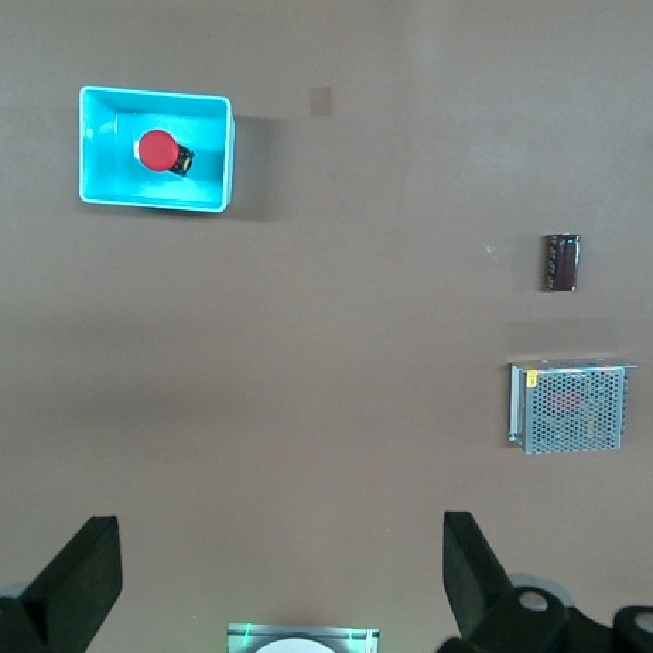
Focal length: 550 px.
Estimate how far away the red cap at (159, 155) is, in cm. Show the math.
True size ≈ 3.7 cm
Edge pixels: (159, 130), (159, 170)
Size in pixels = 170 − 130 = 40 px
Distance = focal length × true size ÷ size in pixels = 550 × 3.7 ÷ 40 = 50.9 cm
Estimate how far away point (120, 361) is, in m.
0.640
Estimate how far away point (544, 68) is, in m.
0.578
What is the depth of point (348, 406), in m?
0.649
